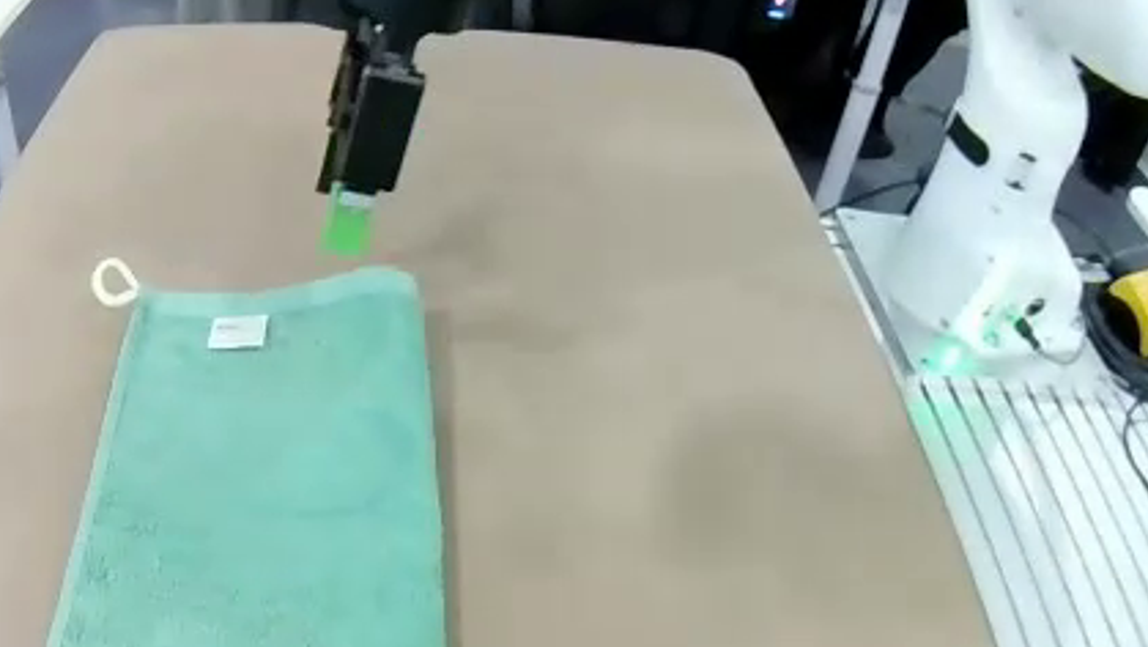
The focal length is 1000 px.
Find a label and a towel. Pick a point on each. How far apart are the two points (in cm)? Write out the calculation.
Label: at (245, 330), depth ≈ 55.8 cm
Towel: at (258, 549), depth ≈ 45.8 cm
Gap in the image plane ≈ 12.1 cm
Depth gap = 55.8 − 45.8 = 10.0 cm
Total distance = √(gap in the image plane² + depth gap²) = √(12.1² + 10.0²) = 15.7 cm
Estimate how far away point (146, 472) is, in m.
0.485
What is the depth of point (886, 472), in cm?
52.6
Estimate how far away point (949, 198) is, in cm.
76.0
